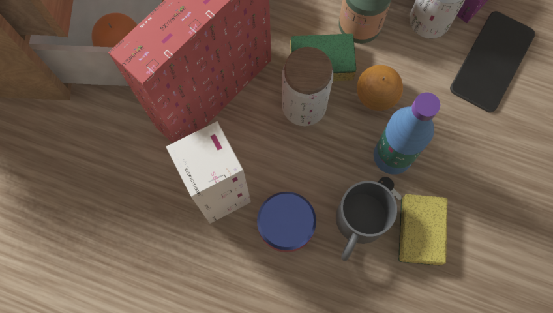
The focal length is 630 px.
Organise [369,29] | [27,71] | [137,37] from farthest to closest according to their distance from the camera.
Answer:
1. [369,29]
2. [27,71]
3. [137,37]

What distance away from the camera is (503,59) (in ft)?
3.244

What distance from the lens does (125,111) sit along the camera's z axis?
3.209 ft

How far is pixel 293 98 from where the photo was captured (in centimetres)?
86.1

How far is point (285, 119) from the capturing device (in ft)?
3.195

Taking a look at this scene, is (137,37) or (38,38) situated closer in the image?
(137,37)

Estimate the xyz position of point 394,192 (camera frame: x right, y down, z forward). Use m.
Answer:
(0.176, 0.053, 0.941)

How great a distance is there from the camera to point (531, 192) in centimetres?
94.2

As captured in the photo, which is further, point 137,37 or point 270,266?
point 270,266

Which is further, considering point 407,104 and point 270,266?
point 407,104

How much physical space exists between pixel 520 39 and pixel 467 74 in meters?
0.107

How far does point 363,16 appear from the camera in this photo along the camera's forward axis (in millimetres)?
919

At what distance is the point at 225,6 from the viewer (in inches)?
28.34

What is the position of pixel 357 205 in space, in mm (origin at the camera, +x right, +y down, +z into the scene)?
(121, 72, 934)

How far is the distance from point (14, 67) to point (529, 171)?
0.761m

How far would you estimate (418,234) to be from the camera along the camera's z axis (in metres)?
0.896

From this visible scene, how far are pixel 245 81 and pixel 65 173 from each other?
12.07 inches

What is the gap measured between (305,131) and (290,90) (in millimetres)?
134

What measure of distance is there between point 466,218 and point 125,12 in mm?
617

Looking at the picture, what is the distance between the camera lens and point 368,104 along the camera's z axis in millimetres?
938

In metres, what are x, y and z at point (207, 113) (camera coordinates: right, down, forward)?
(-0.103, -0.064, 0.935)

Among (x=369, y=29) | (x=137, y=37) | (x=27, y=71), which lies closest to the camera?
(x=137, y=37)

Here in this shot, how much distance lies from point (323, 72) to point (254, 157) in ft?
0.636
